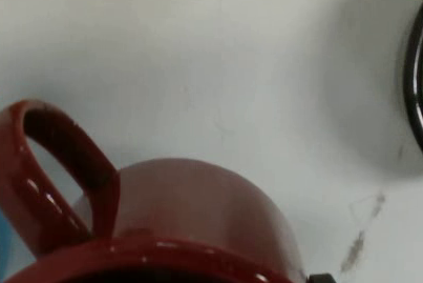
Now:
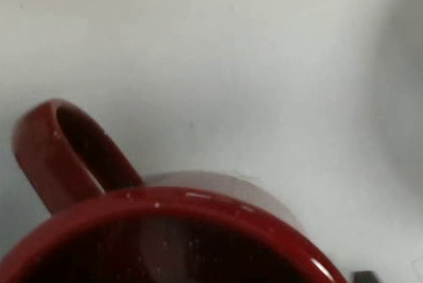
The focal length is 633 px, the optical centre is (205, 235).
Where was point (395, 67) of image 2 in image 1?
[342, 51]
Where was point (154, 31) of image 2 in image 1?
[159, 12]
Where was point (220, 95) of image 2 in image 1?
[207, 65]
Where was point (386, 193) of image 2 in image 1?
[331, 149]
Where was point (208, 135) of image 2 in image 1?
[196, 96]
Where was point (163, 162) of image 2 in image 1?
[161, 115]
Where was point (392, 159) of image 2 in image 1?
[337, 123]
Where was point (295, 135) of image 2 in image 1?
[263, 99]
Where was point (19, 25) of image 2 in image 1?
[56, 3]
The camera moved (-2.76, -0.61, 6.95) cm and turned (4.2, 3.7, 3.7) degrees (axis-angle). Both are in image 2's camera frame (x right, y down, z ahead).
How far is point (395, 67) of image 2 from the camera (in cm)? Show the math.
In image 1: (342, 51)
Lens distortion: small
Without the rotation = (342, 51) rotated by (-4.2, -3.7, -3.7) degrees = (287, 95)
Disparity in x = 287 - 395 = -108 px
Pixels from centre = 287 - 205 = 82 px
Depth = (focal length * move right - pixels from centre * move ahead) / disparity = (633 * (-2.76) - 82 * 6.95) / (-108) = (-1747.08 - 569.9) / (-108) = -2316.98 / (-108) = 21.5 cm
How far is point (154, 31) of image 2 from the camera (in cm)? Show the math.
In image 1: (159, 12)
Lens distortion: small
Without the rotation = (159, 12) rotated by (-4.2, -3.7, -3.7) degrees = (107, 66)
Disparity in x = 107 - 154 = -47 px
Pixels from centre = 107 - 205 = -98 px
Depth = (focal length * move right - pixels from centre * move ahead) / disparity = (633 * (-2.76) - (-98) * 6.95) / (-47) = (-1747.08 - (-681.1)) / (-47) = -1065.98 / (-47) = 22.7 cm
